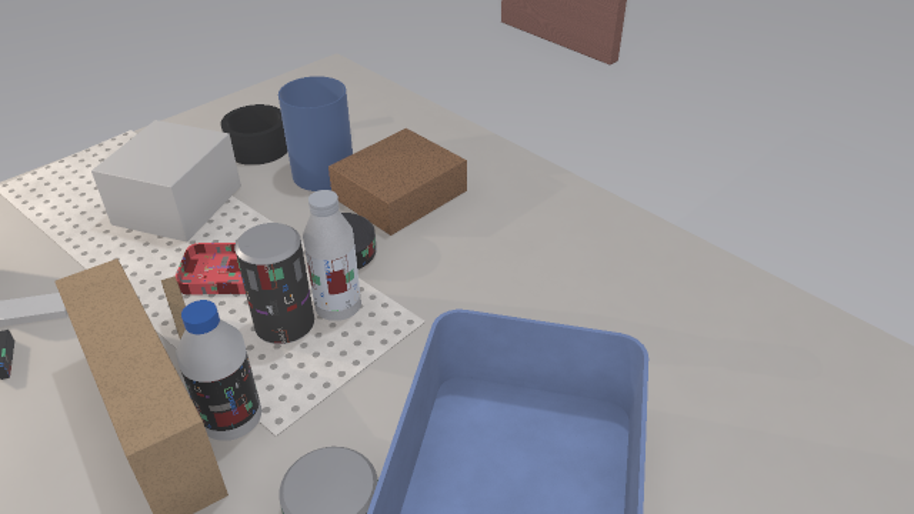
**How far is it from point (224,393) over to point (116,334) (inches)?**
4.4

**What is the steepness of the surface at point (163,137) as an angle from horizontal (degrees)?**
0

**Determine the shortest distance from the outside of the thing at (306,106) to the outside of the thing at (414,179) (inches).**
0.5

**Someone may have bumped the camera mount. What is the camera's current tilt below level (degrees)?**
40

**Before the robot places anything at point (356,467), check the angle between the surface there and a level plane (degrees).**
0

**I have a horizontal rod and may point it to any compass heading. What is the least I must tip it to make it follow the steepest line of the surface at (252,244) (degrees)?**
0

